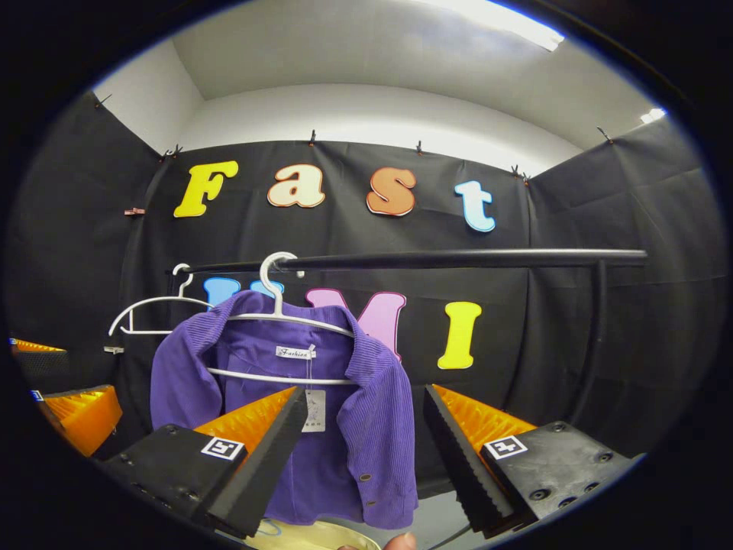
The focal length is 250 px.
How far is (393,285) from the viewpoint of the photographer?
32.95 inches

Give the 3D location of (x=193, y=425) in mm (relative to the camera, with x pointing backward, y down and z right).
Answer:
(-204, 226, -232)

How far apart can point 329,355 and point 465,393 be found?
2.622 feet

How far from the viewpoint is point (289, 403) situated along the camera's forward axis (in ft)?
0.379

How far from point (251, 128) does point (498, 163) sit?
1294mm

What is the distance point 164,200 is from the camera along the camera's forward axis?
759 millimetres

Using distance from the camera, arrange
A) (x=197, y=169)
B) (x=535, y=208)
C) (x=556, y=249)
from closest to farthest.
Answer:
(x=556, y=249) → (x=197, y=169) → (x=535, y=208)

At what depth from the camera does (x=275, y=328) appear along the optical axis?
299mm

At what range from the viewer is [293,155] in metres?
0.893

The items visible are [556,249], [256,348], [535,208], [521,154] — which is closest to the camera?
[556,249]

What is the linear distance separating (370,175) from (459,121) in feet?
3.144

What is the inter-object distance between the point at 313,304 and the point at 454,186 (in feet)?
2.569

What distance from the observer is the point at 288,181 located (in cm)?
86.1

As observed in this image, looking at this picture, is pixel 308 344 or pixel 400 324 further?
pixel 400 324

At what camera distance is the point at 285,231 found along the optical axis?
82.3 centimetres

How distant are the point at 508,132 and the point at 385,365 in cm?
192.7

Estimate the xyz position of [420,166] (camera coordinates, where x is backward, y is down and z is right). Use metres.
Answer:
(-0.930, -0.526, 0.229)

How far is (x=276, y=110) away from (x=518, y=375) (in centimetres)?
189.2

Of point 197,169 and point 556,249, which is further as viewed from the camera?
point 197,169

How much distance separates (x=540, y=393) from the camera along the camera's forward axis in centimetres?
73.9

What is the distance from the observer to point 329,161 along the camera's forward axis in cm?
90.0

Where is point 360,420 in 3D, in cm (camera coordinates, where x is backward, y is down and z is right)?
(-26.9, 21.7, -0.7)

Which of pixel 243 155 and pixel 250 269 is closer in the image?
pixel 250 269
